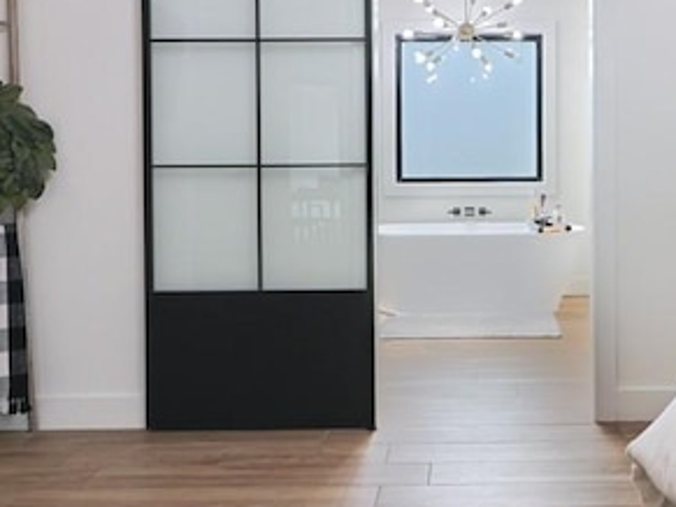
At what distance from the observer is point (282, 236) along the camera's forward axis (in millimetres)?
4122

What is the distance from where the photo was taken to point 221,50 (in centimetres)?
408

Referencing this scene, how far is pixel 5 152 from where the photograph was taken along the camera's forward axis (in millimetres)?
3878

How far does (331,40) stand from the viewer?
4.03 meters

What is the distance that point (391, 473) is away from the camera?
3.48 metres

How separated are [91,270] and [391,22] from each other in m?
3.94

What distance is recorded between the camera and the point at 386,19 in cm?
736

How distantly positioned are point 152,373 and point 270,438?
0.57 m

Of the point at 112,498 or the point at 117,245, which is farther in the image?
the point at 117,245

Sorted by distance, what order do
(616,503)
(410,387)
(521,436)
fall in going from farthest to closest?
1. (410,387)
2. (521,436)
3. (616,503)

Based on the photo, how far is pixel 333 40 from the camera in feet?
13.2

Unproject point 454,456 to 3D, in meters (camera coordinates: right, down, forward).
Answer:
(0.43, 0.75, 3.61)

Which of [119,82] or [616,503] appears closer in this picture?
[616,503]

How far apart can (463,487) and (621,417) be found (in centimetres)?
106

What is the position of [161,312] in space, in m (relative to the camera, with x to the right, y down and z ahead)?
(-0.71, 0.24, 4.14)

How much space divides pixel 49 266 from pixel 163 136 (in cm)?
71

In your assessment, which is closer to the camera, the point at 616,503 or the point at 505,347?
the point at 616,503

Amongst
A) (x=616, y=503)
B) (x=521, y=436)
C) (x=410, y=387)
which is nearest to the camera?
(x=616, y=503)

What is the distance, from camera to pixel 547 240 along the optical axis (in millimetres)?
6201

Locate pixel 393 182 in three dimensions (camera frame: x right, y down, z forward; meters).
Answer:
(0.44, -0.56, 7.58)

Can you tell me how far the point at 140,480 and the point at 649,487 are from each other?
1840 mm

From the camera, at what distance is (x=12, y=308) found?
4.07 meters

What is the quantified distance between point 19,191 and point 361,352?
1.47m
